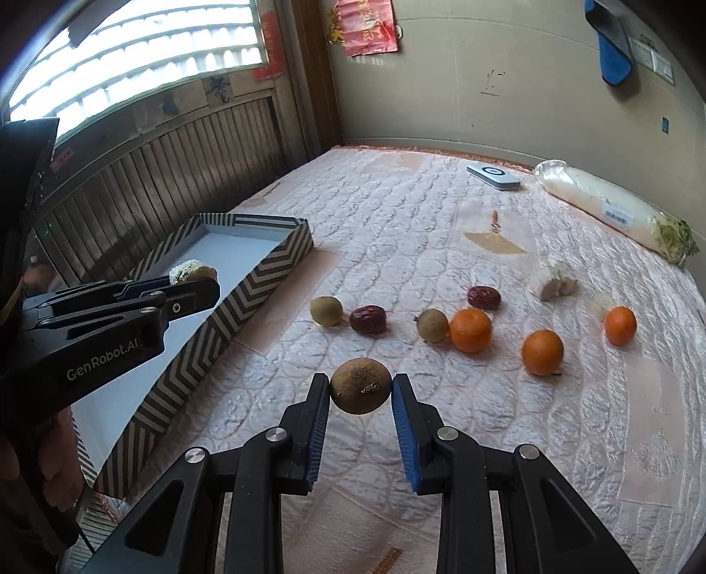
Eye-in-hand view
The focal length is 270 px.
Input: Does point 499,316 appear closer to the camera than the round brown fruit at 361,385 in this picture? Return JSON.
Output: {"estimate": false}
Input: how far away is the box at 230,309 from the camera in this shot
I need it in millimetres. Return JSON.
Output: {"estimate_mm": 210}
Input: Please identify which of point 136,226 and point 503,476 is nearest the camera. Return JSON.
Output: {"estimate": "point 503,476"}
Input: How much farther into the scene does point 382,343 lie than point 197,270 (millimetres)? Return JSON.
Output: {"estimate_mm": 57}
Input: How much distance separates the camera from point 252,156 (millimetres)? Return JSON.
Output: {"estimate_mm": 546}
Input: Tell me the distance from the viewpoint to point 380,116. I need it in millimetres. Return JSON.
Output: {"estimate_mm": 653}
